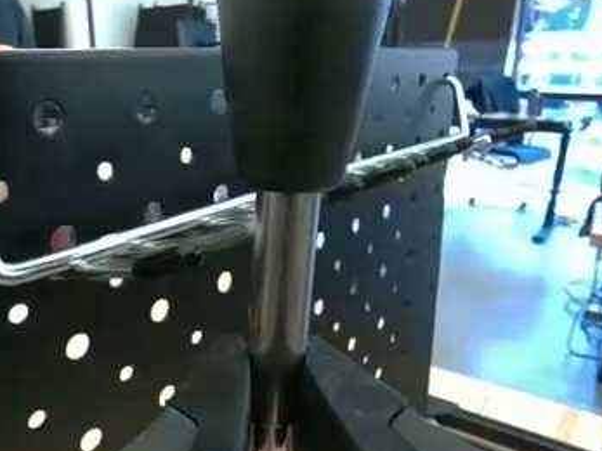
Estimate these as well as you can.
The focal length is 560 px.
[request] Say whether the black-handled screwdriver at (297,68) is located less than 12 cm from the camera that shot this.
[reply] Yes.
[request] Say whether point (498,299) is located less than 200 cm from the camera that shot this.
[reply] No.
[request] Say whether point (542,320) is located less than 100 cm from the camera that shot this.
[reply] No.
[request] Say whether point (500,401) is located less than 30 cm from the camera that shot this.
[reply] No.
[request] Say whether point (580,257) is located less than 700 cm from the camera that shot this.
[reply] Yes.
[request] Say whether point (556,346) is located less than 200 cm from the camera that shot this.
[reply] No.
